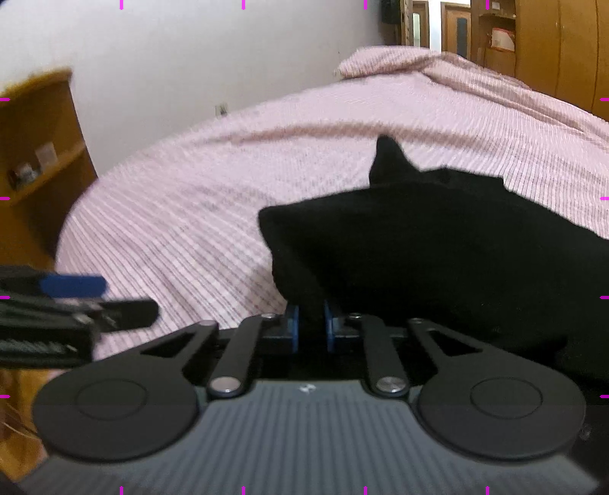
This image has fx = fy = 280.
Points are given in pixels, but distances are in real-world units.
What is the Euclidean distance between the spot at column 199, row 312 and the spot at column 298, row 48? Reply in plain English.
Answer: The straight-line distance between the spot at column 199, row 312 and the spot at column 298, row 48 is 228.1 centimeters.
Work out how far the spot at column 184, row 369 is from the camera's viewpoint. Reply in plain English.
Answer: Looking through the camera, the spot at column 184, row 369 is about 6.2 centimeters away.
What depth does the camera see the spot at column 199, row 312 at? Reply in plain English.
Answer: The spot at column 199, row 312 has a depth from the camera of 20.8 centimeters.
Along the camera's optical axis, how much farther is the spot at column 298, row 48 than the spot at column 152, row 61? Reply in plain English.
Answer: The distance from the camera to the spot at column 298, row 48 exceeds that to the spot at column 152, row 61 by 72.2 centimeters.
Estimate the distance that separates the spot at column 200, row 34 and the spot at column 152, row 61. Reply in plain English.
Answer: Taking depth into account, the spot at column 200, row 34 and the spot at column 152, row 61 are 34.2 centimeters apart.
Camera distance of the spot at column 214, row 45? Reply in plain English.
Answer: The scene depth at the spot at column 214, row 45 is 136.0 centimeters.
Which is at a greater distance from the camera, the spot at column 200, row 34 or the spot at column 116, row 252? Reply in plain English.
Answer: Of the spot at column 200, row 34 and the spot at column 116, row 252, the more remote from the camera is the spot at column 200, row 34.
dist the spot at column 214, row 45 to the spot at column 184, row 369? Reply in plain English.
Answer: The spot at column 184, row 369 lies at a distance from the spot at column 214, row 45 of about 187.4 centimeters.
